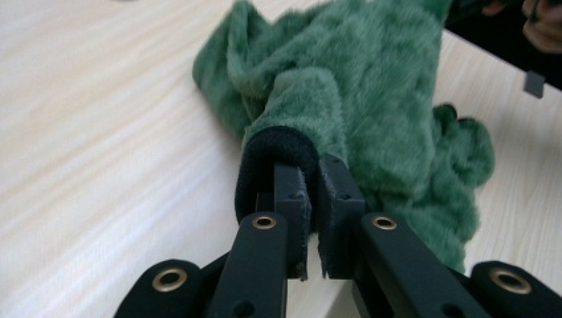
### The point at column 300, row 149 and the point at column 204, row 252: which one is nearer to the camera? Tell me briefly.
the point at column 300, row 149

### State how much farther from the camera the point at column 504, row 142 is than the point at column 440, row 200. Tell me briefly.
Approximately 3.8 inches.

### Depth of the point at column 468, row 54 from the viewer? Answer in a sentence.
It's roughly 14.3 inches from the lens.

